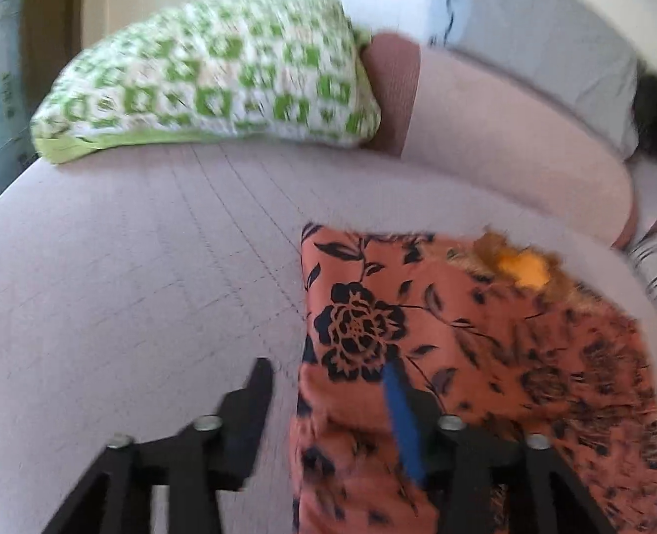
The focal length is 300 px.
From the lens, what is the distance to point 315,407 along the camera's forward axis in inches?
5.98

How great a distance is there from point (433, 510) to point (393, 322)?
0.130 metres

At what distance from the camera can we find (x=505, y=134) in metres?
0.446

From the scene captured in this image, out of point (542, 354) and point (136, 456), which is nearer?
point (136, 456)

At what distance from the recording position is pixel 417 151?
47.4cm

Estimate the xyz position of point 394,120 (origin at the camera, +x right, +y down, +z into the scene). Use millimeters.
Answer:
(107, -240, 449)

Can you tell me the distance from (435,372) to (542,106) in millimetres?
587

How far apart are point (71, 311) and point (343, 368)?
0.212 metres

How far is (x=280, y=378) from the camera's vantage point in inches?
7.20

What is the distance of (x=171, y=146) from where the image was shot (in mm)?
351

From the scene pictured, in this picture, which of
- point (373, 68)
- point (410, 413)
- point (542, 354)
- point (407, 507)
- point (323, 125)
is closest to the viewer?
point (410, 413)

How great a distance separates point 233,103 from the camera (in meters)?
0.308

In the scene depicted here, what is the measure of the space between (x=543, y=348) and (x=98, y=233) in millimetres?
433

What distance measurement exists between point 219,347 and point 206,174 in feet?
0.716

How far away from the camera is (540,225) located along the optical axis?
44.6 cm

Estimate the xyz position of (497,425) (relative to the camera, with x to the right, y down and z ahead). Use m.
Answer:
(0.115, 0.105, 0.162)

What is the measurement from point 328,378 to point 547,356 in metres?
0.207

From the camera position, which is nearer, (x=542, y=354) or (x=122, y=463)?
(x=122, y=463)

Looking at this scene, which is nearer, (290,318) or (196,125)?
(290,318)

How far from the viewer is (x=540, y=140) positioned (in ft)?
1.459

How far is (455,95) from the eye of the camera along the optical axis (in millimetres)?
426

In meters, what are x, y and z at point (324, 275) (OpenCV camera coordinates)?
(-0.003, 0.006, 0.219)

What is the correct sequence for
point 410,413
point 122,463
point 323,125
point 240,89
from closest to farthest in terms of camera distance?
1. point 122,463
2. point 410,413
3. point 240,89
4. point 323,125
